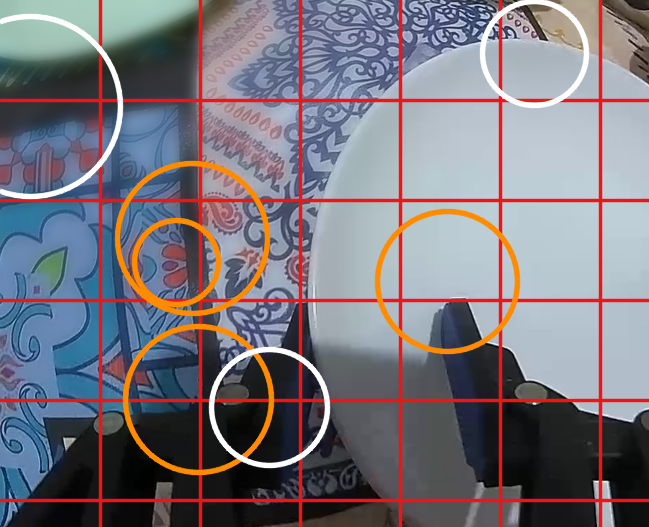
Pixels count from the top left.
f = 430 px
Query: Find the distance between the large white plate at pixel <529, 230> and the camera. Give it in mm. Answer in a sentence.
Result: The distance from the camera to the large white plate at pixel <529, 230> is 138 millimeters.
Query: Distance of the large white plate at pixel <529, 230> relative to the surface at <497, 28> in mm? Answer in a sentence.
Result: The actual distance between the surface at <497, 28> and the large white plate at pixel <529, 230> is close to 104 millimeters.
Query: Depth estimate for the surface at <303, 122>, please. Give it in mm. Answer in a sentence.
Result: The camera depth at the surface at <303, 122> is 151 millimeters.
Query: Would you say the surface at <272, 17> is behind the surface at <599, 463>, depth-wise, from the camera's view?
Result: Yep.
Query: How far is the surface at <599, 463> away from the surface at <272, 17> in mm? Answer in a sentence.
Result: From the surface at <599, 463> to the surface at <272, 17> it is 198 millimeters.
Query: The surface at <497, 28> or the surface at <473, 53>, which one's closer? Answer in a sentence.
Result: In the comparison between the surface at <473, 53> and the surface at <497, 28>, the closer to the camera is the surface at <473, 53>.
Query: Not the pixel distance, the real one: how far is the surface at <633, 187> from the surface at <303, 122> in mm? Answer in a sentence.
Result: The straight-line distance between the surface at <633, 187> and the surface at <303, 122> is 141 millimeters.
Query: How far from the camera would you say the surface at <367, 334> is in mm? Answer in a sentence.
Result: The camera is separated from the surface at <367, 334> by 111 millimeters.
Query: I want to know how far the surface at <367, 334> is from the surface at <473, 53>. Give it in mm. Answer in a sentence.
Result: The direct distance between the surface at <367, 334> and the surface at <473, 53> works out to 105 millimeters.
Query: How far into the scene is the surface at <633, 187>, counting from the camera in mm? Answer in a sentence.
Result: Relative to the camera, the surface at <633, 187> sits at a depth of 144 millimeters.
